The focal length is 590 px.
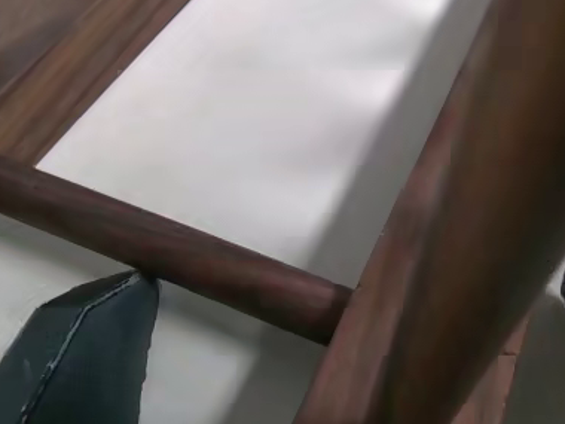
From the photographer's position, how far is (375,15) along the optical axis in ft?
0.508

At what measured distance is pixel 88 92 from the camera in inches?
5.14

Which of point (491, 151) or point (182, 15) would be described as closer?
point (491, 151)

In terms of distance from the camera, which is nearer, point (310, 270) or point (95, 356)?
point (95, 356)

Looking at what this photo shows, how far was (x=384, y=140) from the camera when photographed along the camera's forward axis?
0.125 meters

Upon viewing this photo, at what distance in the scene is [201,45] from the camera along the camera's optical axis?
0.147 m

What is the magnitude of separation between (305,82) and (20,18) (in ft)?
0.204

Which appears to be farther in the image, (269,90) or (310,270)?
(269,90)

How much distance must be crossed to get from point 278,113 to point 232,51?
2.5 centimetres

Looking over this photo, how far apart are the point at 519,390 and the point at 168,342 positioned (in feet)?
0.189

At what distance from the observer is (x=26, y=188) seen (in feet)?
0.338

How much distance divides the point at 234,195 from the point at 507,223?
0.261 feet

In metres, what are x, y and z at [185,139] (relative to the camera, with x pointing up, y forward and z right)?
(0.015, 0.127, -0.021)

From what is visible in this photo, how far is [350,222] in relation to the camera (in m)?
0.112

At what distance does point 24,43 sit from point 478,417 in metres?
0.108

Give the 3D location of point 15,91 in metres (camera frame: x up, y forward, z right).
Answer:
(0.023, 0.114, -0.050)

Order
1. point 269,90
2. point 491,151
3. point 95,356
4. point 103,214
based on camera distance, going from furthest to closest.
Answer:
point 269,90
point 103,214
point 95,356
point 491,151

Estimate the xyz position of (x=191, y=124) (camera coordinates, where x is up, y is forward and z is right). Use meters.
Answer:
(0.019, 0.130, -0.020)

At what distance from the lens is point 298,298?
9.0 cm

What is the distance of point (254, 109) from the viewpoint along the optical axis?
0.433 feet

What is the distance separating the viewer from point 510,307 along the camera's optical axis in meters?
0.046

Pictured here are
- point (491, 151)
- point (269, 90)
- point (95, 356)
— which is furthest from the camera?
point (269, 90)

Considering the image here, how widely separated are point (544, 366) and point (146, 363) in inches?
2.57
